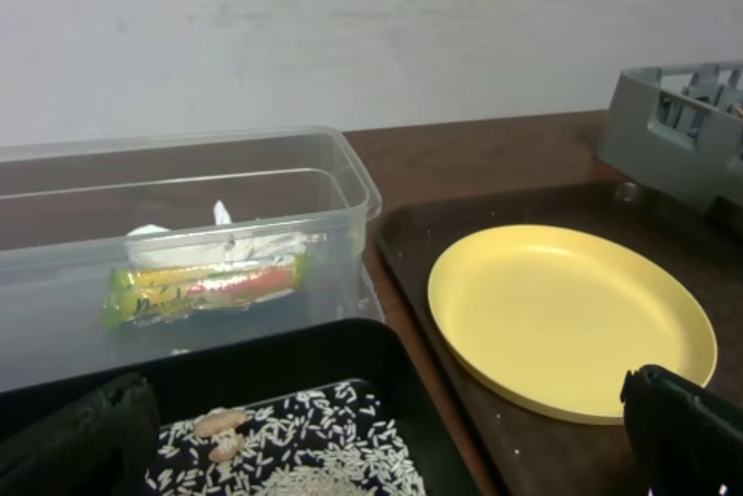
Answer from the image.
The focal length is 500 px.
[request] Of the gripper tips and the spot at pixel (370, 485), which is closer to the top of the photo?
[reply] the gripper tips
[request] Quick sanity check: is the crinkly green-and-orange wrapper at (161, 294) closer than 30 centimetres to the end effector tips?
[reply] yes
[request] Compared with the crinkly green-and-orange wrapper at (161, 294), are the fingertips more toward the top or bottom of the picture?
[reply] bottom
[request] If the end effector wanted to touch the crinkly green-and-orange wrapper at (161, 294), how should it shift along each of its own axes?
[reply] 11.7 centimetres left / 7.7 centimetres down / 14.4 centimetres forward
